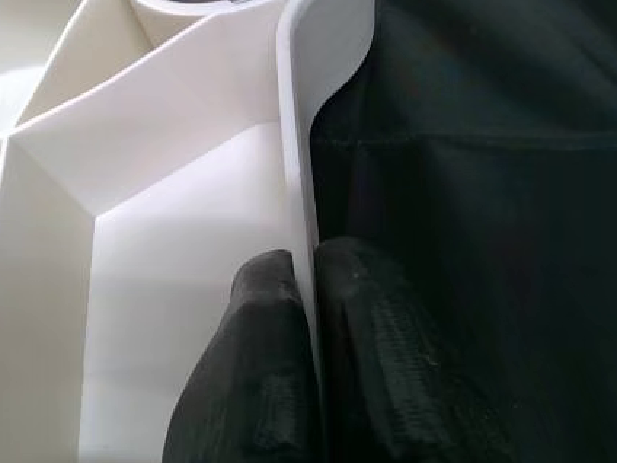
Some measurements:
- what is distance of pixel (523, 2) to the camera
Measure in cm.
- The camera is 15.3 cm from pixel (523, 2).
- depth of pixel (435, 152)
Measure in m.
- 0.139 m.
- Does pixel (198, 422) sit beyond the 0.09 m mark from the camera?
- nope
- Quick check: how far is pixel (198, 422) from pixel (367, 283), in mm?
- That's roughly 27 mm.
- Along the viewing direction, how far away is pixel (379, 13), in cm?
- Around 16.2 cm.
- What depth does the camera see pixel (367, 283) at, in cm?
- The camera is 7.4 cm from pixel (367, 283).
